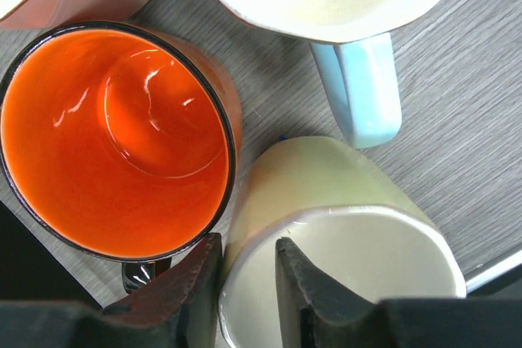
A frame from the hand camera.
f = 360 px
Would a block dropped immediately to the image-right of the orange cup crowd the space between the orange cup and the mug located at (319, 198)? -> Yes.
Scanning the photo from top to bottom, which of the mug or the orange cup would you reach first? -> The orange cup.
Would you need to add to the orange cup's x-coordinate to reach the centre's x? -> Yes.
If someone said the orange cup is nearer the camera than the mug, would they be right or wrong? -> Wrong.
